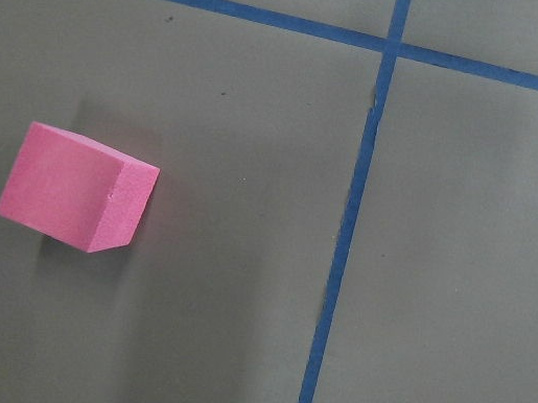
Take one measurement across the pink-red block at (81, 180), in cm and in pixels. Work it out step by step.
True span ≈ 6.3 cm
Opposite edges: (56, 239), (98, 143)
Apparent span = √((98 − 56)² + (239 − 143)²) = 105 px
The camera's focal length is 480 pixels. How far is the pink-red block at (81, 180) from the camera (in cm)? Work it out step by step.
Distance = focal length × true span ÷ apparent span = 480 × 6.3 ÷ 105 = 28.8 cm
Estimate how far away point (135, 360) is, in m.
0.349
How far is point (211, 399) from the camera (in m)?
0.350
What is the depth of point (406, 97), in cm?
34.5
